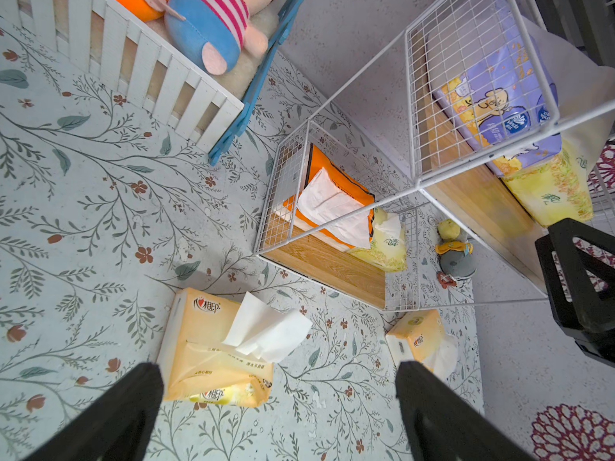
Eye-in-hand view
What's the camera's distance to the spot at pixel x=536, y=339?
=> Around 74.2 cm.
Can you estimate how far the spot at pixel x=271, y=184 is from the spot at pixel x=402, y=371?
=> It's about 35.3 cm.
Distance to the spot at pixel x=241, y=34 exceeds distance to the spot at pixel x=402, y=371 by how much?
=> I'd say 19.6 cm.
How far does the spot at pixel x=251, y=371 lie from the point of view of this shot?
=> About 26.8 cm.
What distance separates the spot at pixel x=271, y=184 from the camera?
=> It's about 41.6 cm away.
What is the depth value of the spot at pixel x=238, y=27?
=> 28.3 cm.
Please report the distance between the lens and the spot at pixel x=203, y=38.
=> That's 26.7 cm.
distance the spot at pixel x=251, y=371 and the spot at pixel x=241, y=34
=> About 34.6 cm apart.
